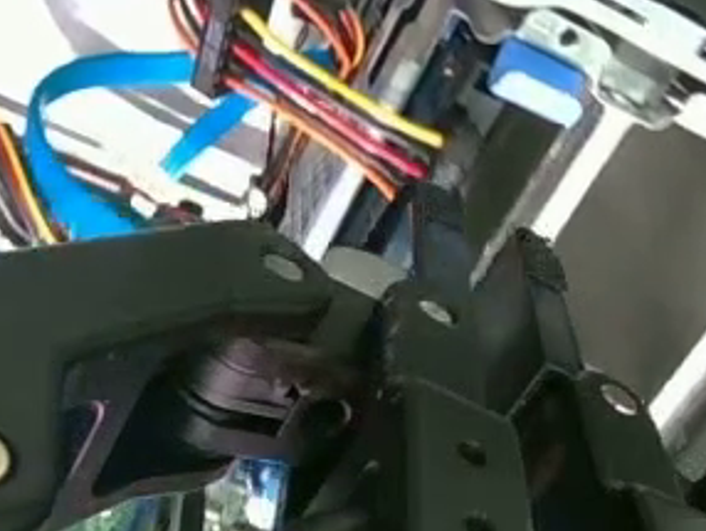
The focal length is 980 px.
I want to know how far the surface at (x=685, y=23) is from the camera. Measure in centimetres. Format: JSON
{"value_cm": 16.2}

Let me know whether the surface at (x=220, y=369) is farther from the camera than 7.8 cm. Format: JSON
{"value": true}

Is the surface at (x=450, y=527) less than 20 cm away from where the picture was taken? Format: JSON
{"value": true}

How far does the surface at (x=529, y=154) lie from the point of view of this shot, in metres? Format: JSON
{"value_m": 0.190}

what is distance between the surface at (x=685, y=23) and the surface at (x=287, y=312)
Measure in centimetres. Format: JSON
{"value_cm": 9.4}

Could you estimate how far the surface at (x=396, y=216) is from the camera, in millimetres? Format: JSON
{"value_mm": 191}

